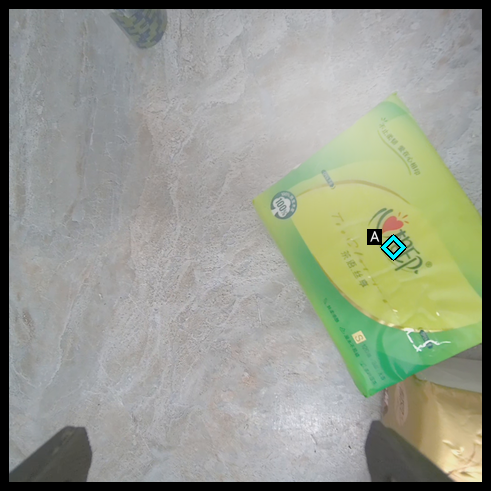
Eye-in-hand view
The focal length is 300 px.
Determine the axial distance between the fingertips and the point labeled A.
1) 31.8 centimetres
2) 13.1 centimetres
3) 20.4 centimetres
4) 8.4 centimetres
4
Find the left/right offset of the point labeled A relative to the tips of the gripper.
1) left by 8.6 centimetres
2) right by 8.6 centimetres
2
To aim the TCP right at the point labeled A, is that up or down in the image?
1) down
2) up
2
